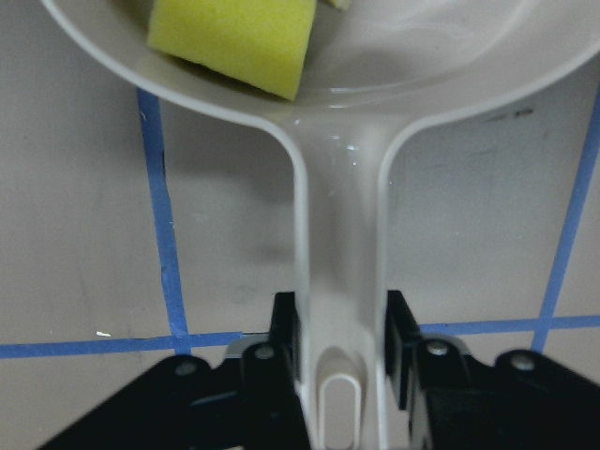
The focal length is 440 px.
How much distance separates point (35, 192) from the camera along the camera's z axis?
0.226 m

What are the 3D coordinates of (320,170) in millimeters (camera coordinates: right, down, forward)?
(5, -19, 158)

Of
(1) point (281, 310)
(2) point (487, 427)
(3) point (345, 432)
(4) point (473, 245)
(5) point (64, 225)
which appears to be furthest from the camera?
(4) point (473, 245)

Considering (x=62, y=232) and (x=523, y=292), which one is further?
(x=523, y=292)

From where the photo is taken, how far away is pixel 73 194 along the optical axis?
0.747 feet

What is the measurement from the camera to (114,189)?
229 mm

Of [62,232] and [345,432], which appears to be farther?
[62,232]

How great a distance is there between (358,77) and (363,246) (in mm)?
84

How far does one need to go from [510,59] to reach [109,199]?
0.657 ft

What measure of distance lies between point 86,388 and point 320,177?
0.219 m

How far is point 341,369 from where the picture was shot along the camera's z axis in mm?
159

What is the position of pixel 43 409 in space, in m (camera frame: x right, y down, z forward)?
(-0.167, 0.118, 0.276)

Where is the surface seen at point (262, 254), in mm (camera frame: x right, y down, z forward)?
(-25, 18, 251)

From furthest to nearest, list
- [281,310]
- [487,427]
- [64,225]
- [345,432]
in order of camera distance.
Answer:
1. [64,225]
2. [345,432]
3. [281,310]
4. [487,427]

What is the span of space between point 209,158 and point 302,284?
10.6cm

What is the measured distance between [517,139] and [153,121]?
19.3 cm

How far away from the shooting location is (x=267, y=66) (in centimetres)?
17.2

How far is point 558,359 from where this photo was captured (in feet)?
0.987

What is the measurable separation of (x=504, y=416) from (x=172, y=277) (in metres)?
0.196

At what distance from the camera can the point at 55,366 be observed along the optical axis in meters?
0.265

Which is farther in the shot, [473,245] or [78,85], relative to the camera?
[473,245]

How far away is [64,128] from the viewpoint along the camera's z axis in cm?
21.6

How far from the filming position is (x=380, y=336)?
14.7cm
